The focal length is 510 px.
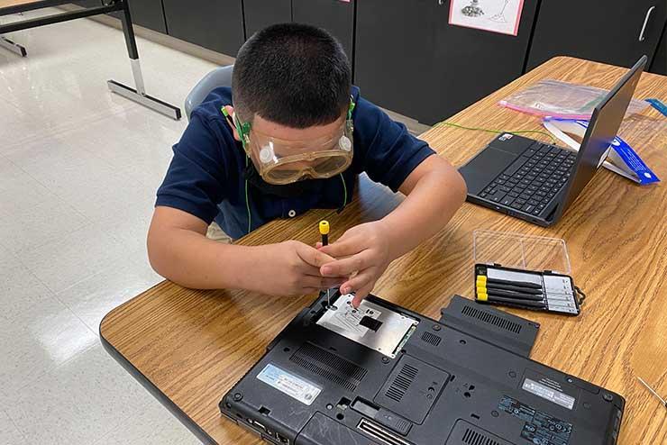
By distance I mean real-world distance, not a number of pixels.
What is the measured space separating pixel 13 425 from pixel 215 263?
1.02m

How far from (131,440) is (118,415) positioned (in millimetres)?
91

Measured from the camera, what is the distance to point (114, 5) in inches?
114

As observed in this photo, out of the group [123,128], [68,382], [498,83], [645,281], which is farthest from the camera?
[123,128]

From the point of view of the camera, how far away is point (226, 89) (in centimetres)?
102

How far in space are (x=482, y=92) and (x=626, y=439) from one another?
207 centimetres

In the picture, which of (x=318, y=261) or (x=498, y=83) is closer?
(x=318, y=261)

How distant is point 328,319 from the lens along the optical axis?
2.21 feet

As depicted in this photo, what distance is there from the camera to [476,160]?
107cm

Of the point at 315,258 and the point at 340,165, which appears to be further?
the point at 340,165

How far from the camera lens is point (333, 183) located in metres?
0.97

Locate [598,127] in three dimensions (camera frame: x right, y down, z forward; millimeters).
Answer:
(422, -151, 813)

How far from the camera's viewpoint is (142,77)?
11.2ft

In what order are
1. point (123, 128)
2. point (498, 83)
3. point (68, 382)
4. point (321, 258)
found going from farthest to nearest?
point (123, 128) > point (498, 83) > point (68, 382) > point (321, 258)

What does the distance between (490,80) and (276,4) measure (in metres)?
1.39

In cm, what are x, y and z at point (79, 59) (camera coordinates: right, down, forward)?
(-184, -118, 372)

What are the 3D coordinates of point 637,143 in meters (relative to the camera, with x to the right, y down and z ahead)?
(0.70, -0.18, 1.17)

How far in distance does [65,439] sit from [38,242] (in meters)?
0.93

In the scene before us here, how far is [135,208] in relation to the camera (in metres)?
2.17

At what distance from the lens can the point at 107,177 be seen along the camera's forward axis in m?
2.39

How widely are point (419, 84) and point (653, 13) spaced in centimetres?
103

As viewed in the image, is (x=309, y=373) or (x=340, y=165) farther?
(x=340, y=165)

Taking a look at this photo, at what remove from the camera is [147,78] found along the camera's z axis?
3461 mm
